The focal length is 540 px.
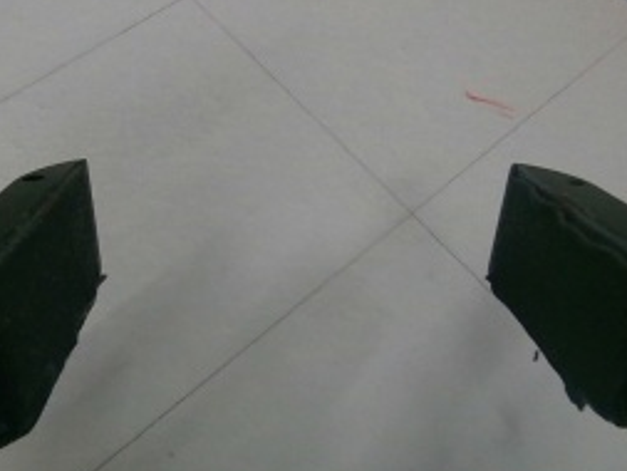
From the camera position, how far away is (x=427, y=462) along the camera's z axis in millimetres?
114

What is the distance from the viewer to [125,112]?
0.139m

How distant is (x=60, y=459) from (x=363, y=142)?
103 millimetres

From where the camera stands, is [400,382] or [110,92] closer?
[400,382]

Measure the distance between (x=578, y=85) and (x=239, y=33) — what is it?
9.7 centimetres

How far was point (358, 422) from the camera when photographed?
11.5cm

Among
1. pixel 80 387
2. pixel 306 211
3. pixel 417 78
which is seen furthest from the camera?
pixel 417 78

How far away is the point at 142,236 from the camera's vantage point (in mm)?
126

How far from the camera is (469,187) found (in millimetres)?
142

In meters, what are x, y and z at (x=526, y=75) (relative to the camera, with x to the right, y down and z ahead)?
(0.059, -0.045, 0.158)

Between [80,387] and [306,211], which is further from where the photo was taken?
[306,211]

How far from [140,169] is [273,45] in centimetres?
5.3

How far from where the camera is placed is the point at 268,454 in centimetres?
11.0

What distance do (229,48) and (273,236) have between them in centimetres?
5.9

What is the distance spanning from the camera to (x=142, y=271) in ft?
0.402

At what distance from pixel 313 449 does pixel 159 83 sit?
0.332ft

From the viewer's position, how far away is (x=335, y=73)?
151 millimetres

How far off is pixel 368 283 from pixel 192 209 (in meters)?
0.046

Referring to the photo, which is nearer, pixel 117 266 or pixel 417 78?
pixel 117 266

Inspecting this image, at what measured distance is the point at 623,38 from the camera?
0.549ft

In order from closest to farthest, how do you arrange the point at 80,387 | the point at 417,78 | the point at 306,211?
the point at 80,387 < the point at 306,211 < the point at 417,78

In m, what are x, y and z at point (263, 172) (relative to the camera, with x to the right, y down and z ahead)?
(-0.013, -0.016, 0.136)

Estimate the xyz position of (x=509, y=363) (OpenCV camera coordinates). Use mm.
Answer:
(43, 29, 124)
